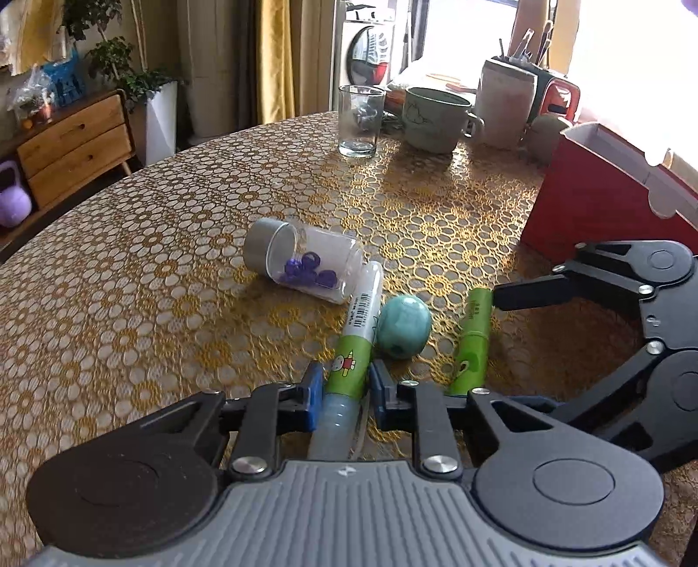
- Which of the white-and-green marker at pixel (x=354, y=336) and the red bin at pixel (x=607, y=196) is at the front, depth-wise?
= white-and-green marker
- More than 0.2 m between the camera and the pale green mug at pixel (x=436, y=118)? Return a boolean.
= True
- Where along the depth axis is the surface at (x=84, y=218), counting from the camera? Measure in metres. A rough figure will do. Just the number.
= 0.25
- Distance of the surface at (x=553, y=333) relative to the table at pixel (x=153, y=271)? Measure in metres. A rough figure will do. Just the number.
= 0.29
